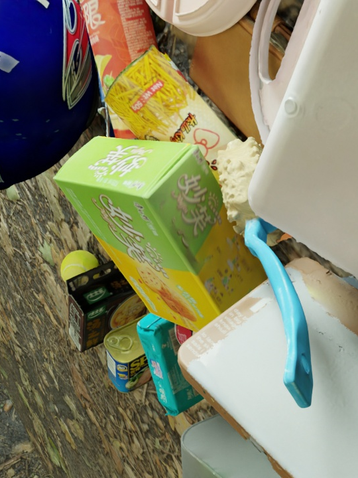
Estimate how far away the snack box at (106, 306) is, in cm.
89.4
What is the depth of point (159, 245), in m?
0.562
